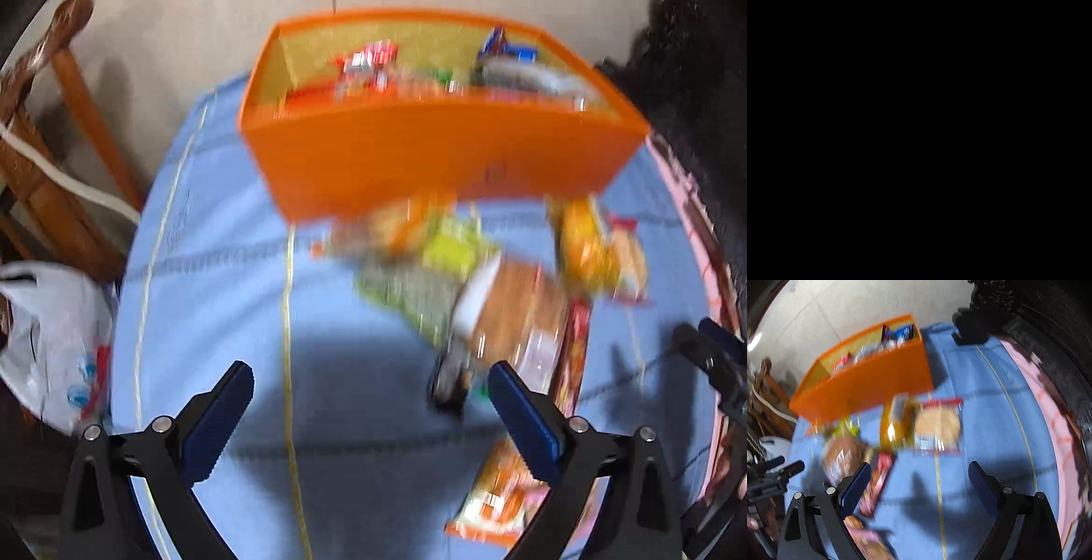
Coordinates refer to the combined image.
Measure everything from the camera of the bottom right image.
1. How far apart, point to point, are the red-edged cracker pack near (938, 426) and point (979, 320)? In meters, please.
Estimated: 0.317 m.
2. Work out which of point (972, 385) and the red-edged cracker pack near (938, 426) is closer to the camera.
The red-edged cracker pack near (938, 426) is nearer.
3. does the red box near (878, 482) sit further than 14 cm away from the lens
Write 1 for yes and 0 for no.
1
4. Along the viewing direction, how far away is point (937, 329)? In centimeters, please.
Close to 34.4 cm.
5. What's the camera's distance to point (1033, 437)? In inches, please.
Roughly 6.7 in.
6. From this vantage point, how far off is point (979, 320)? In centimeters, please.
Close to 24.3 cm.
